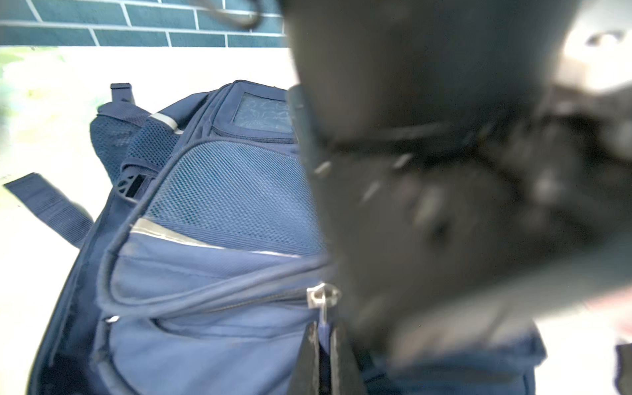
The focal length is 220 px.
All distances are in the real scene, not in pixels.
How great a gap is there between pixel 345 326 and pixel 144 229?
114 millimetres

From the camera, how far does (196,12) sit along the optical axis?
0.512 m

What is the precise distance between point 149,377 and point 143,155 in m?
0.166

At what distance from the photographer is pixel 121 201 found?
17.9cm

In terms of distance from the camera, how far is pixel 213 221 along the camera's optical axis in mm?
126

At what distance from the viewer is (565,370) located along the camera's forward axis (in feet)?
0.749

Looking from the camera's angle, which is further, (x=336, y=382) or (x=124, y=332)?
(x=124, y=332)

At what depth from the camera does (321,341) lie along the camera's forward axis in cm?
8.2

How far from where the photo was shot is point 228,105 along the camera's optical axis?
0.796ft

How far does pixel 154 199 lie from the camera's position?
0.442 feet

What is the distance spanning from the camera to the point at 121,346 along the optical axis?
3.99 inches

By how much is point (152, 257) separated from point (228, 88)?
0.208 meters

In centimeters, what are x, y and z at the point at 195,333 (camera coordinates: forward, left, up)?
(10.4, 5.6, -5.9)

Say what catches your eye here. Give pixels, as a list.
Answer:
- silver zip slider (322, 296)

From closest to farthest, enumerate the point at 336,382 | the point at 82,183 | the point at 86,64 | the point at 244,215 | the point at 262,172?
the point at 336,382, the point at 244,215, the point at 262,172, the point at 82,183, the point at 86,64

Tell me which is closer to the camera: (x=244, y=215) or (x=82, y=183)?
(x=244, y=215)

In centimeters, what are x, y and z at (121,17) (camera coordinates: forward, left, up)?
(45.9, 37.5, 32.7)

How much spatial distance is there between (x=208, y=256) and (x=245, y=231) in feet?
0.069
